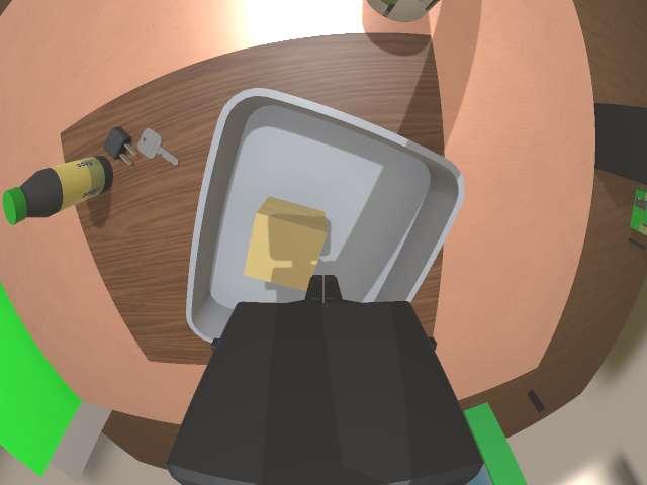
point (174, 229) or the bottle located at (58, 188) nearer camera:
The bottle located at (58, 188)
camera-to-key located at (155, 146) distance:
21.2 centimetres
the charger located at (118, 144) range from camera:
19.5 centimetres
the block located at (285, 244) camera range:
19.9 centimetres
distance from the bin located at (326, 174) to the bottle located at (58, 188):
25.6 centimetres
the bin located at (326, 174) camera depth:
23.3 centimetres
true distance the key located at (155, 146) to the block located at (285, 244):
17.2 centimetres
